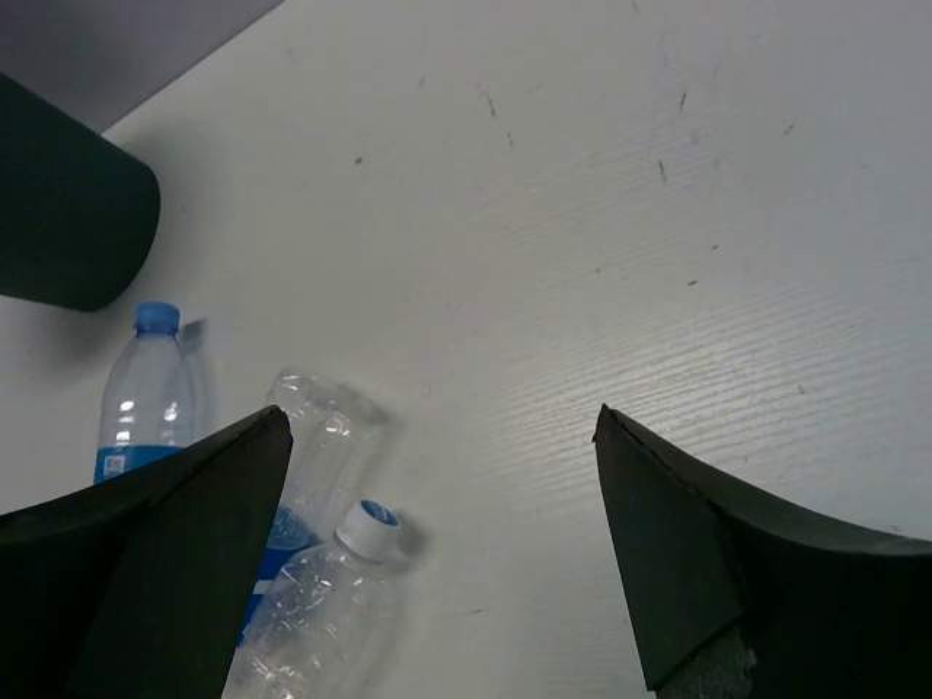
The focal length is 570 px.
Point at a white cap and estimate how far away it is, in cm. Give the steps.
Location: (370, 527)
Edges: (347, 515), (392, 545)
Apparent size = sqrt((392 - 347)**2 + (545 - 515)**2) = 54 px
Actual size ~ 3.1 cm
Distance = focal length * actual size / apparent size = 570 * 3.1 / 54 = 32.7 cm
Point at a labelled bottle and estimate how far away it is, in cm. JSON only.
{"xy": [147, 411], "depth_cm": 42.0}
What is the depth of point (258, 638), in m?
0.361
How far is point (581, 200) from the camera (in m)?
0.335
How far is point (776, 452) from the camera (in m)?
0.258
